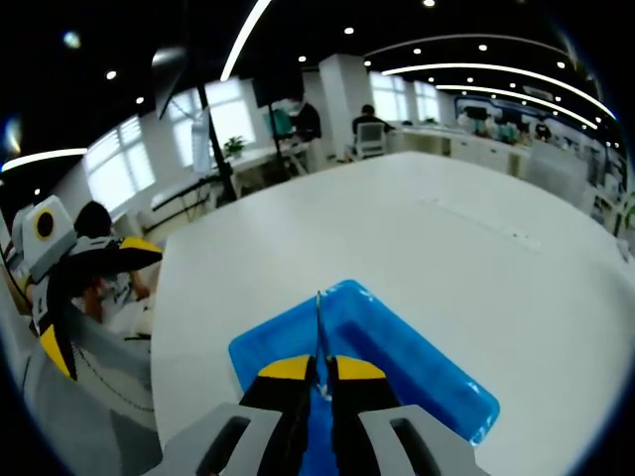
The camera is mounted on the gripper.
Estimate the camera's range to the surface at (x=177, y=217). Give it in cm.
Answer: 340.3
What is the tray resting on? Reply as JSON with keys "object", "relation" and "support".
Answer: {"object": "tray", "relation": "on", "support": "table"}
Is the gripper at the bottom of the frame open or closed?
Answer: The gripper looks closed, with its tips nearly together.
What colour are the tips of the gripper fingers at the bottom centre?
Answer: The fingertips are yellow.
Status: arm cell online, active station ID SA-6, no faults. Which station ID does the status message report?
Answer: The status message reports station SA-6.
Estimate the distance from the camera to the surface at (x=271, y=327). Give it in cm.
Answer: 16.0
Can you tell how far the surface at (x=261, y=135) is from the camera (cm)?
Answer: 354.6
How much farther from the viewer is the surface at (x=240, y=165) than the spot seen at (x=407, y=362) (cm)?
Answer: 164.5
